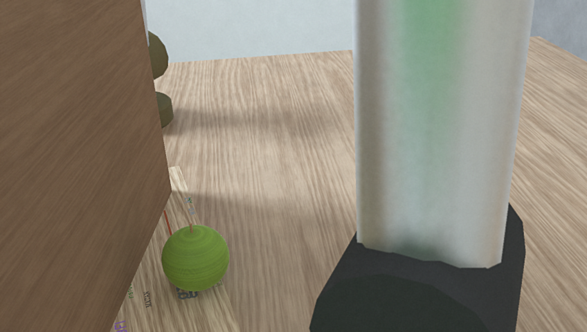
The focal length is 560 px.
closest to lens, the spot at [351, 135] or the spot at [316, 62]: The spot at [351, 135]
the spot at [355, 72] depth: 24 cm
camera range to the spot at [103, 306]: 49 cm
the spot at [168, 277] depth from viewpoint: 53 cm
